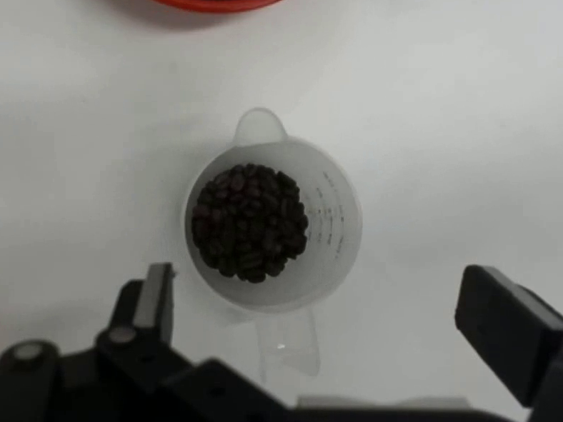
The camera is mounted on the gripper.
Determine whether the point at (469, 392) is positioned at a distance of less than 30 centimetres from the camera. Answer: No
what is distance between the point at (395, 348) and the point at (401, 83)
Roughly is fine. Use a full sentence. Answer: In the real scene, the point at (395, 348) and the point at (401, 83) are separated by 17 centimetres, point to point.
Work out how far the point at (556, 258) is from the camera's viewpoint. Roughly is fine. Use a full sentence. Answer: The point at (556, 258) lies at roughly 37 centimetres from the camera.
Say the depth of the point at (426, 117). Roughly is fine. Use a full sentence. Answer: Measured from the camera, the point at (426, 117) is 36 centimetres away.
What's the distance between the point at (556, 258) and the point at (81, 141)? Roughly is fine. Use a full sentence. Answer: A string stretched from the point at (556, 258) to the point at (81, 141) would measure 32 centimetres.
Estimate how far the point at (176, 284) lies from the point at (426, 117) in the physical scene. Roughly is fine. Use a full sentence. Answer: The distance of the point at (426, 117) from the point at (176, 284) is about 19 centimetres.
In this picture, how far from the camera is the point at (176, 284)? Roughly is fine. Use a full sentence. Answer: Along the camera's viewing axis, the point at (176, 284) is 32 centimetres out.
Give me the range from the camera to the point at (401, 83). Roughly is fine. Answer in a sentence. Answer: The distance from the camera to the point at (401, 83) comes out to 35 centimetres.
